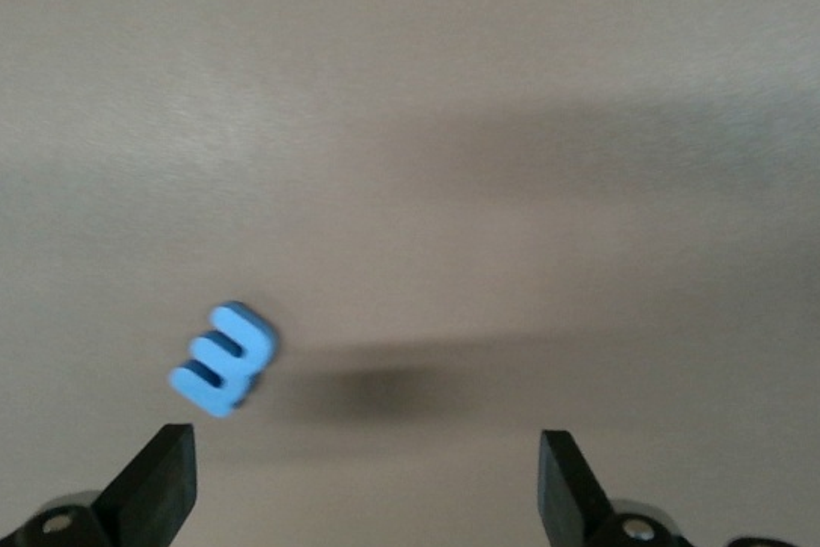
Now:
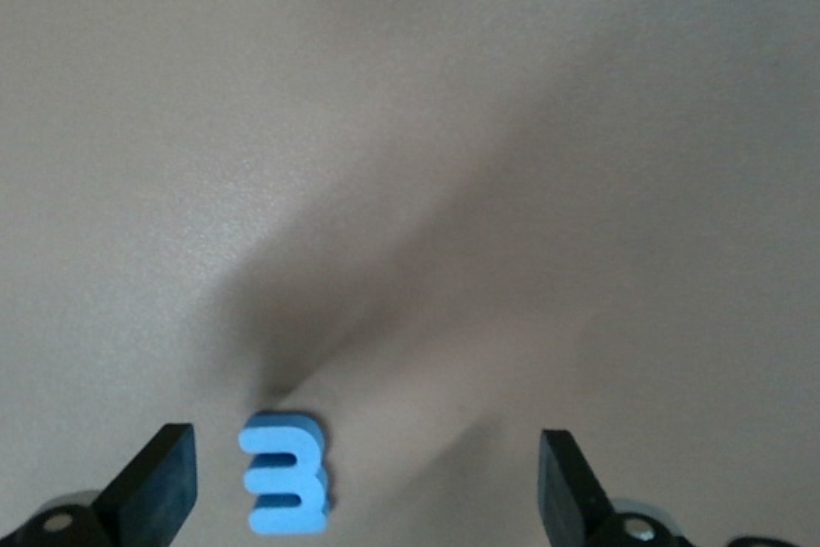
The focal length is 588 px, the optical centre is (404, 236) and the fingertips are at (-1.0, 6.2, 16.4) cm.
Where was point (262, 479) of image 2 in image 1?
[206, 350]
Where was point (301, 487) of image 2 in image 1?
[231, 376]
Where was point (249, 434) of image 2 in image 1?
[222, 312]
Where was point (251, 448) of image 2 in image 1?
[217, 323]
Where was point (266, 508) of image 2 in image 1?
[192, 373]
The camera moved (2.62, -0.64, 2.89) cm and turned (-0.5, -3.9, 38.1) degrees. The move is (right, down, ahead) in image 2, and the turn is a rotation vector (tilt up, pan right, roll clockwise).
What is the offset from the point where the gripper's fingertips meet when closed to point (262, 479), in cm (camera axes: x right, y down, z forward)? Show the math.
Match in image 1: (206, 350)
Lens distortion: small
Without the rotation = (206, 350) rotated by (0.5, 3.9, -38.1) degrees = (355, 427)
Parallax in x = 355 - 262 = 93 px
Pixels from centre = 355 - 404 = -49 px
Depth = (focal length * move right - pixels from centre * move ahead) / parallax = (588 * 2.62 - (-49) * 2.89) / 93 = (1540.56 - (-141.61)) / 93 = 1682.17 / 93 = 18.1 cm
Right of the camera = (x - centre x) * depth / focal length = (262 - 404) * 18.1 / 588 = -4.4 cm
Down from the camera = (y - centre y) * depth / focal length = (479 - 236) * 18.1 / 588 = 7.5 cm
Offset = (right, down, depth) - fingertips = (-4.4, 7.5, 18.1) - (-1.0, 6.2, 16.4) = (-3.4, 1.3, 1.7) cm
Would closing now pinch that exact spot? no
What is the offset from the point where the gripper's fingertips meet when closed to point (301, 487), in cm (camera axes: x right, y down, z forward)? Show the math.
Match in image 1: (231, 376)
Lens distortion: small
Without the rotation = (231, 376) rotated by (0.5, 3.9, -38.1) degrees = (390, 432)
Parallax in x = 390 - 301 = 89 px
Pixels from centre = 390 - 404 = -14 px
Depth = (focal length * move right - pixels from centre * move ahead) / parallax = (588 * 2.62 - (-14) * 2.89) / 89 = (1540.56 - (-40.46)) / 89 = 1581.02 / 89 = 17.8 cm
Right of the camera = (x - centre x) * depth / focal length = (301 - 404) * 17.8 / 588 = -3.1 cm
Down from the camera = (y - centre y) * depth / focal length = (487 - 236) * 17.8 / 588 = 7.6 cm
Offset = (right, down, depth) - fingertips = (-3.1, 7.6, 17.8) - (-1.0, 6.2, 16.4) = (-2.1, 1.4, 1.4) cm
Would closing now pinch that exact spot? maybe
